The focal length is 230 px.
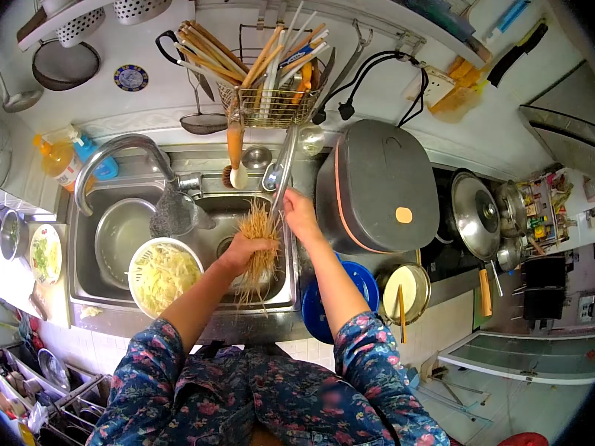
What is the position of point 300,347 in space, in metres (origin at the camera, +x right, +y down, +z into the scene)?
(0.024, 0.773, 1.271)

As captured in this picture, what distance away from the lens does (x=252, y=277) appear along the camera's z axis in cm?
46.0

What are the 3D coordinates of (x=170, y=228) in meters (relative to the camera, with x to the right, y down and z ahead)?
(-0.309, 0.015, 0.495)

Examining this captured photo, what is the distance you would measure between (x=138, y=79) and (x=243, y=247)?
40.1 cm

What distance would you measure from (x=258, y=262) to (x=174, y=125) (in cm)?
38.6

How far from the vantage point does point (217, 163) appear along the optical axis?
0.66 meters

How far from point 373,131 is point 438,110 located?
0.20 metres

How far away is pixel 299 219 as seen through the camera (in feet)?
1.47

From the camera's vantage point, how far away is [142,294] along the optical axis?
44.8 cm

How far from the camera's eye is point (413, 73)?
1.083 feet

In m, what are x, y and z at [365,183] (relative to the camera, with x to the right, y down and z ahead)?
(0.135, -0.078, 0.435)

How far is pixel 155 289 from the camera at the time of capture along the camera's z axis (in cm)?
45.3

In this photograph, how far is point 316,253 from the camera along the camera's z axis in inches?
16.97

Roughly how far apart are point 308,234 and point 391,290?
38.6cm

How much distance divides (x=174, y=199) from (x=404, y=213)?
521mm

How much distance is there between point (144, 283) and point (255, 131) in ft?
1.60

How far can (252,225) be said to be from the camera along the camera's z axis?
0.46 meters

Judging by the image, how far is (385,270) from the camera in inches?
25.92
